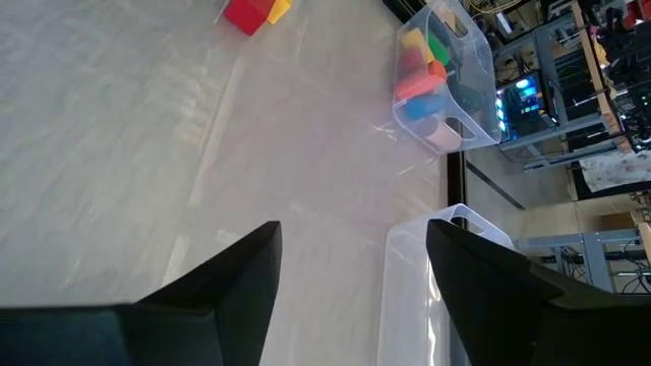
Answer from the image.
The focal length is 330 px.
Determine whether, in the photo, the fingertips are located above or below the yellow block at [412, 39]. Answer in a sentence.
In the photo, the fingertips are below the yellow block at [412, 39].
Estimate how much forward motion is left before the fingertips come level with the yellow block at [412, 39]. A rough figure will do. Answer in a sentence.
Moving straight along its axis, the tool tip reaches the level of the yellow block at [412, 39] after 40 centimeters.
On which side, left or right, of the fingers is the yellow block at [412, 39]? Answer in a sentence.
Measured against the claw, the yellow block at [412, 39] lies right.
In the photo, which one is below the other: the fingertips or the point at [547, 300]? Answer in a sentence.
The point at [547, 300] appears below the fingertips in the photo.
